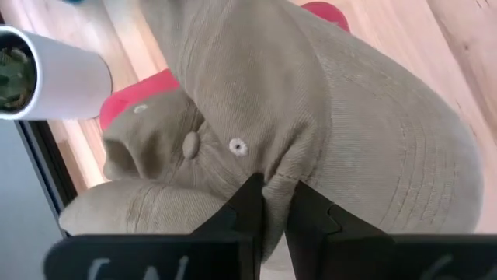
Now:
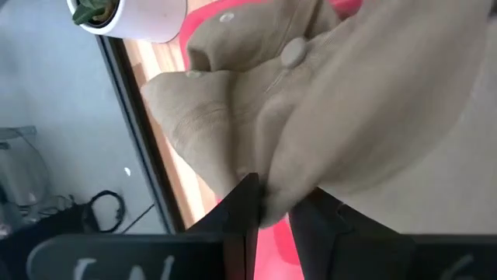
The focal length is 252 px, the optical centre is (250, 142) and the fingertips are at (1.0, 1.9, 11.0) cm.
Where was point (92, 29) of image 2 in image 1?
[6, 116]
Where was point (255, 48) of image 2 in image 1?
[168, 134]
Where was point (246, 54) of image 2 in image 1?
[161, 140]
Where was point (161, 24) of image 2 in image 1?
[86, 103]
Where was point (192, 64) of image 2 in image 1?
[108, 155]
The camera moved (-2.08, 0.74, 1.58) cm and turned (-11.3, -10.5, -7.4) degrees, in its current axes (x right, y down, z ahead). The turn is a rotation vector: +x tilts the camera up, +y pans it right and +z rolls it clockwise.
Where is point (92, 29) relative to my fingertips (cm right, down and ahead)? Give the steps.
Match in image 1: (6, 116)
Lens distortion: small
Corrected for the turn = (6, 116) rotated by (11.3, 10.5, 7.4) degrees = (81, 45)
Disparity in y = 45 - 29 = 16 px
Pixels from centre = 45 - 142 = -97 px
Depth = (focal length * move down - pixels from centre * move ahead) / disparity = (252 * 0.74 - (-97) * 1.58) / 16 = (186.48 - (-153.26)) / 16 = 339.74 / 16 = 21.2 cm
Right of the camera ≈ -13.5 cm
Down from the camera ≈ -9.6 cm
From the fingertips = (right, down, depth) - fingertips = (-13.5, -9.6, 21.2) - (1.0, 1.9, 11.0) = (-14.5, -11.5, 10.2) cm
Would closing now pinch that exact spot? no
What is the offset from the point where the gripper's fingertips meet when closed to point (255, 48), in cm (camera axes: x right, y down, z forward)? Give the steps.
Match in image 1: (168, 134)
Lens distortion: small
Corrected for the turn = (168, 134) rotated by (11.3, 10.5, 7.4) degrees = (220, 77)
Disparity in x = 220 - 255 = -35 px
Pixels from centre = 220 - 250 = -30 px
Depth = (focal length * move right - pixels from centre * move ahead) / disparity = (252 * (-2.08) - (-30) * 1.58) / (-35) = (-524.16 - (-47.4)) / (-35) = -476.76 / (-35) = 13.6 cm
Right of the camera = (x - centre x) * depth / focal length = (255 - 250) * 13.6 / 252 = 0.3 cm
Down from the camera = (y - centre y) * depth / focal length = (48 - 142) * 13.6 / 252 = -5.1 cm
From the fingertips = (right, down, depth) - fingertips = (0.3, -5.1, 13.6) - (1.0, 1.9, 11.0) = (-0.7, -7.0, 2.6) cm
Would closing now pinch that exact spot? no
